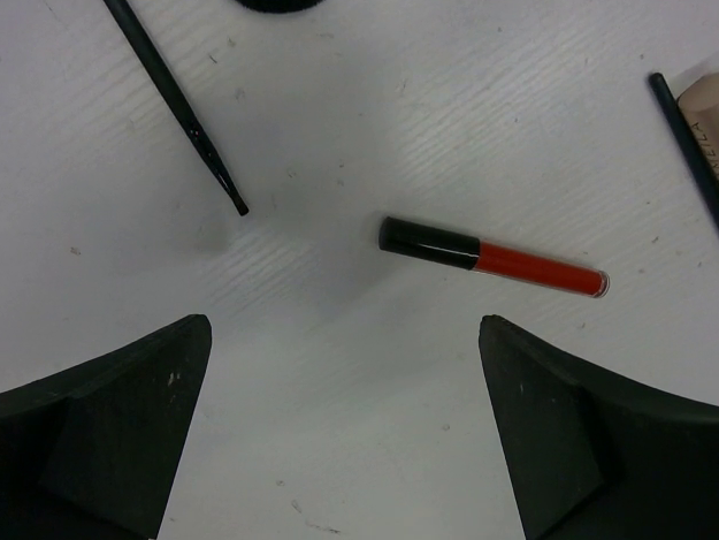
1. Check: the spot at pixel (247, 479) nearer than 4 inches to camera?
No
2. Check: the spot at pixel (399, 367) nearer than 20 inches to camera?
Yes
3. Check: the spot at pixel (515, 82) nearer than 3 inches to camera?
No
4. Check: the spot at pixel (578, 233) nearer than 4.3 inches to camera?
No
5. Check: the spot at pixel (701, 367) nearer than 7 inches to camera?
No
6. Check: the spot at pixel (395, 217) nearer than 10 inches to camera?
Yes
